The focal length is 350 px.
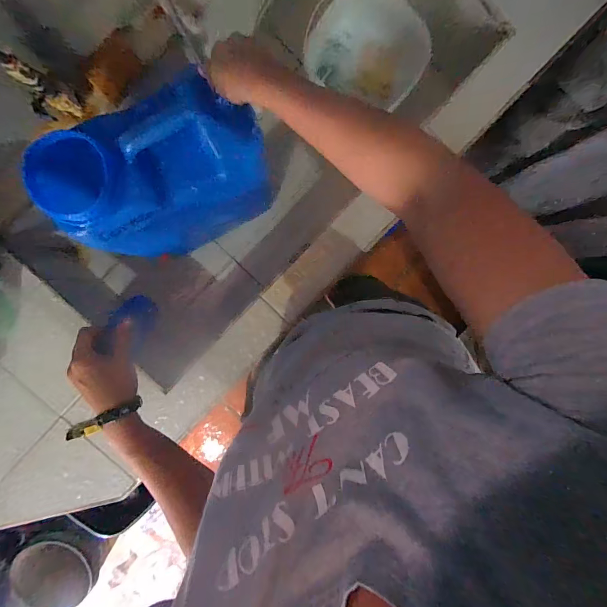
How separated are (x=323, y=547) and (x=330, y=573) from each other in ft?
0.045

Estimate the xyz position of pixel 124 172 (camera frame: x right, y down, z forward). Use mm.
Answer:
(-253, -184, 501)

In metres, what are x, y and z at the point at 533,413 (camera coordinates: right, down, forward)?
(0.107, 0.052, 0.164)

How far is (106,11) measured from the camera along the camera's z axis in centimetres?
57.5

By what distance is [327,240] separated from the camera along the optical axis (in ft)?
2.248

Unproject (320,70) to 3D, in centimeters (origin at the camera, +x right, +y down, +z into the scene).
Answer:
(3.7, -51.7, 80.0)

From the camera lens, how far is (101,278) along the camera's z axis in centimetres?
84.0

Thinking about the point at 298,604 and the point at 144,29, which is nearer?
the point at 298,604

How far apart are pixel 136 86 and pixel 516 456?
2.682 ft

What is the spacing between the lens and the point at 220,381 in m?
0.713

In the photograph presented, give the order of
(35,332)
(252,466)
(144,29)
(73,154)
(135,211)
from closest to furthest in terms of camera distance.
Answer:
(252,466)
(73,154)
(135,211)
(144,29)
(35,332)

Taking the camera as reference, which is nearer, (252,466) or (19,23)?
(252,466)

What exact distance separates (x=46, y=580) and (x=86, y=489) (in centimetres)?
118.4

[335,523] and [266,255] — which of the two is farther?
[266,255]

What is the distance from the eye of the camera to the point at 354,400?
0.263 meters

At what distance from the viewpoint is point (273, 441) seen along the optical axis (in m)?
0.284

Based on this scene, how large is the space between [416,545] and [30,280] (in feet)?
2.576

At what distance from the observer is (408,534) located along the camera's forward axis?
17.7 centimetres

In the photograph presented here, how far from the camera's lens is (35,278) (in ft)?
2.224

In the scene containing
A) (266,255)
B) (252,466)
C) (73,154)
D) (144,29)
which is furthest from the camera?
(266,255)

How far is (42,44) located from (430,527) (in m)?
0.762

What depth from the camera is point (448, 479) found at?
0.601 feet

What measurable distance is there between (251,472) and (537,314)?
228 mm
